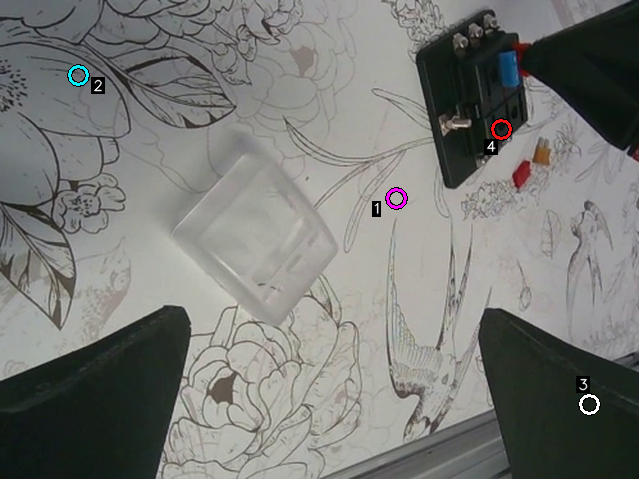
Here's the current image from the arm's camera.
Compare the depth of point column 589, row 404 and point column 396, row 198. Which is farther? point column 396, row 198
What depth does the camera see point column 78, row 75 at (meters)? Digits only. 0.169
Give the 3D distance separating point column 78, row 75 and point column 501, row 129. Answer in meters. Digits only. 0.228
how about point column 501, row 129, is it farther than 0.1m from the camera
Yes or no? Yes.
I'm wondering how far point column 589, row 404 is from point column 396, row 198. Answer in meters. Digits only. 0.205
